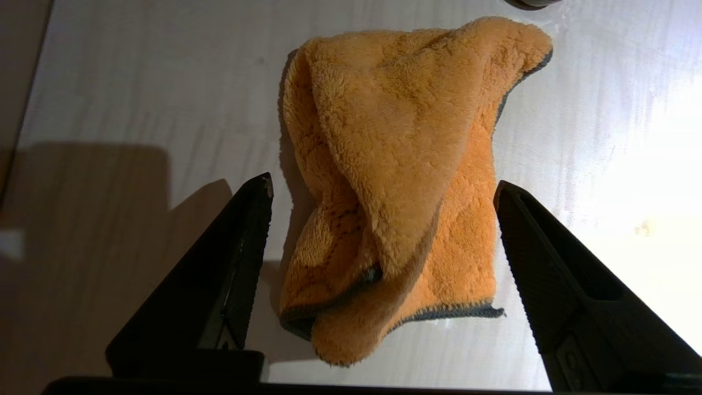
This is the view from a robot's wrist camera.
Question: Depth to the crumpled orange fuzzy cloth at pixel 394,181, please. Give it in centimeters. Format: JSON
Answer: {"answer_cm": 13.1}

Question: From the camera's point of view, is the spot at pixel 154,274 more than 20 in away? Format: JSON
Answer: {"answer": false}

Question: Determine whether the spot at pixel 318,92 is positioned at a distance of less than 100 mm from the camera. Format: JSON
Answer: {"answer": false}

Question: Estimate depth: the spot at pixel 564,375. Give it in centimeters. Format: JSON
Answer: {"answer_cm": 7.7}

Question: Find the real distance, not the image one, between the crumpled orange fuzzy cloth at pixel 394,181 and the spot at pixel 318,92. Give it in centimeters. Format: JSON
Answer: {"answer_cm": 5.1}

